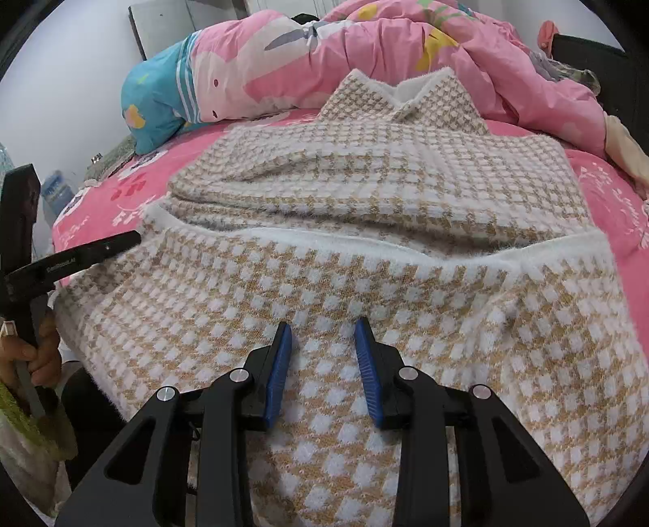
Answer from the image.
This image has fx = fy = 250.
(1) Tell me the distance from the camera to the fuzzy beige-and-white houndstooth sweater near (365,183). [cm]
Solution: 15.9
(2) How far away from the viewer does point (347,200) sit? [cm]
Solution: 14.5
(3) what is distance of point (119,187) to the camera
[cm]
Solution: 45.4
